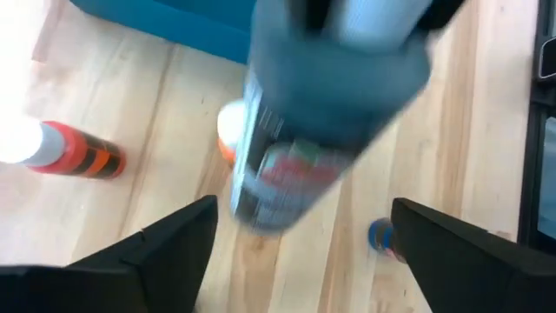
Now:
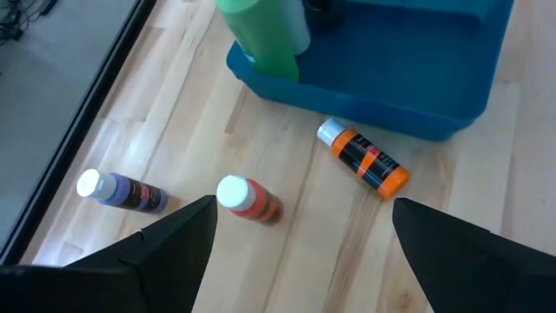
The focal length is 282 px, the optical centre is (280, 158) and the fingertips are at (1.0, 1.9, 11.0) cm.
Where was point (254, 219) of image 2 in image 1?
[74, 174]
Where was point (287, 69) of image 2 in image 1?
out of view
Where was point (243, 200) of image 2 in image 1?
[38, 151]
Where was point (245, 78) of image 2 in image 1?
out of view
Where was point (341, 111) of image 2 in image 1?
[189, 37]
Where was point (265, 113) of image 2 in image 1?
[94, 35]
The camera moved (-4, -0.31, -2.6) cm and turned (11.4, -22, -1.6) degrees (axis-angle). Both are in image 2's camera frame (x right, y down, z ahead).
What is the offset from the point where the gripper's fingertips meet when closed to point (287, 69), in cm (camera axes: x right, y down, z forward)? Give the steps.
Same point in image 1: out of view, so can't triangulate
Estimated depth ≈ 31.9 cm
Right of the camera ≈ 0.7 cm
Down from the camera ≈ -10.2 cm
Offset = (right, down, depth) - fingertips = (0.7, -10.2, 31.9) - (1.0, 1.9, 11.0) = (-0.3, -12.1, 20.9) cm
Would the fingertips close on that exact spot? no
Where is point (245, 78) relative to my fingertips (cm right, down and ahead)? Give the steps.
Same point in image 1: out of view, so can't triangulate
Estimated depth ≈ 31.5 cm
Right of the camera = (x - centre x) × depth / focal length = (245 - 280) × 31.5 / 282 = -3.9 cm
Down from the camera = (y - centre y) × depth / focal length = (78 - 158) × 31.5 / 282 = -8.9 cm
Offset = (right, down, depth) - fingertips = (-3.9, -8.9, 31.5) - (1.0, 1.9, 11.0) = (-4.9, -10.8, 20.5) cm
Would the fingertips close on that exact spot? no
